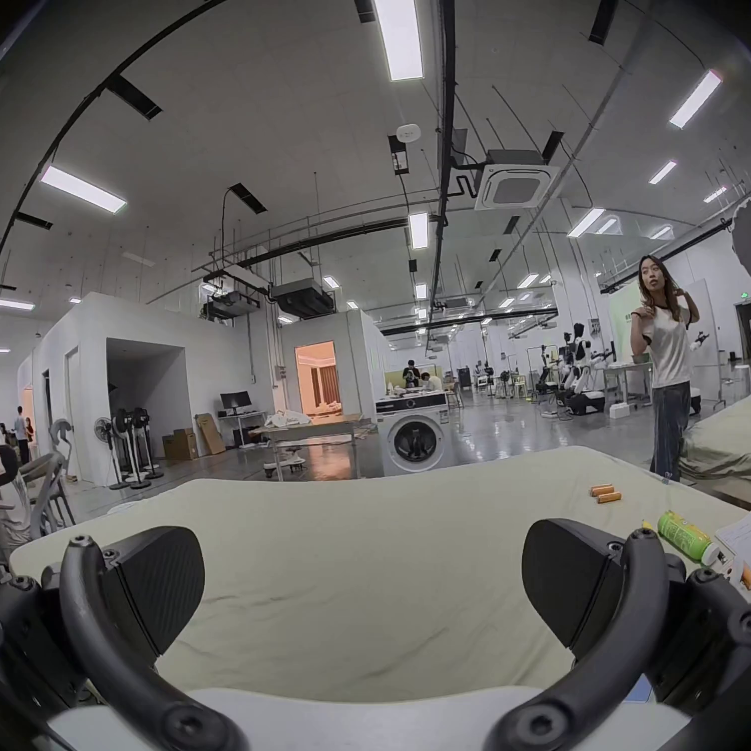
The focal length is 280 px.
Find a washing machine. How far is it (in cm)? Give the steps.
Pixel: (414, 423)
Edge pixels: (380, 438), (449, 427)
Apparent size = sqrt((449 - 380)^2 + (438 - 427)^2) = 70 px
Physical size ≈ 58.0 cm
Distance = focal length * physical size / apparent size = 280 * 58.0 / 70 = 232.0 cm
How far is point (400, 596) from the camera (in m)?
0.433
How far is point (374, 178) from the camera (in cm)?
508.9
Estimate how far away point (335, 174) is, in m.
4.823
